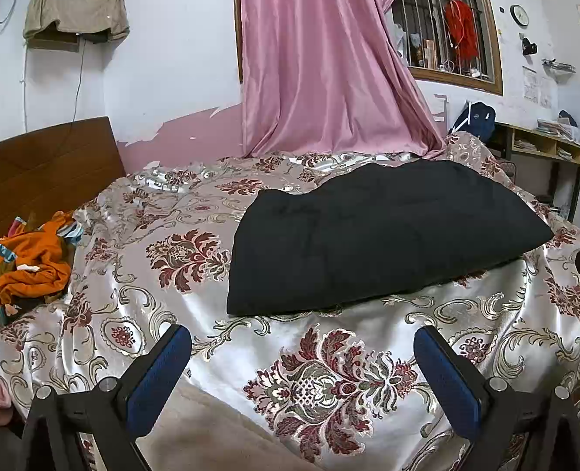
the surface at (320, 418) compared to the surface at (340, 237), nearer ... the surface at (320, 418)
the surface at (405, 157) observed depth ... 118.6 centimeters
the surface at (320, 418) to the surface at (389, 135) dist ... 142.5 centimeters
